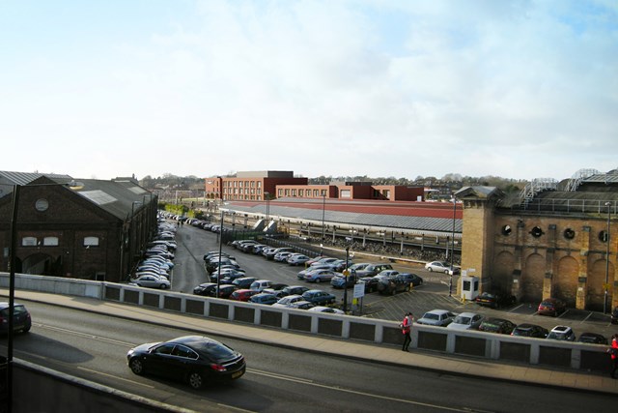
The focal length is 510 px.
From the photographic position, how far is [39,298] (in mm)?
31125

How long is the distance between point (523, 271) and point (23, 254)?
4352 centimetres

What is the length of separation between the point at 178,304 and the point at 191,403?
12925 mm

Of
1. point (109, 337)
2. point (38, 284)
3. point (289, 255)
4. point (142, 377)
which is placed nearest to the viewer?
point (142, 377)

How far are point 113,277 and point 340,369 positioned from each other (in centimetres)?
3233

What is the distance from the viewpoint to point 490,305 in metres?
42.0

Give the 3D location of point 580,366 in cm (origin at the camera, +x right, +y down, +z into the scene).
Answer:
(966, 566, 1812)

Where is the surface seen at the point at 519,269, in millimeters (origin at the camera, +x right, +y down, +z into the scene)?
(18555, 5545, 45062)

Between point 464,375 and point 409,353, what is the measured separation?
2.79 metres

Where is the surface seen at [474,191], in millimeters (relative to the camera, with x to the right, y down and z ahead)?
(14813, -1382, 45625)

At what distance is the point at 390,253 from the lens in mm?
67062

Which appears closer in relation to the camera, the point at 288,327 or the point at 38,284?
the point at 288,327

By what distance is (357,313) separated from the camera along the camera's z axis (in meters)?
36.1

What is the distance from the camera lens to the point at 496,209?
46531mm

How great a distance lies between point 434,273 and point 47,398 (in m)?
48.2

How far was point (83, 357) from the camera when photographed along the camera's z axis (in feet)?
64.2

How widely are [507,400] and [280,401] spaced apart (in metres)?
6.89

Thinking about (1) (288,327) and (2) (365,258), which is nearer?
(1) (288,327)

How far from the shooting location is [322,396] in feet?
52.0

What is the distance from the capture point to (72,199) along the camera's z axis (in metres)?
45.2

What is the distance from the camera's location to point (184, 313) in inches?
1062

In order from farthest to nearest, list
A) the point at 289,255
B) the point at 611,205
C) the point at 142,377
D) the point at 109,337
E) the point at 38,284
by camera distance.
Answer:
the point at 289,255, the point at 611,205, the point at 38,284, the point at 109,337, the point at 142,377

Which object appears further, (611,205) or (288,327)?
(611,205)
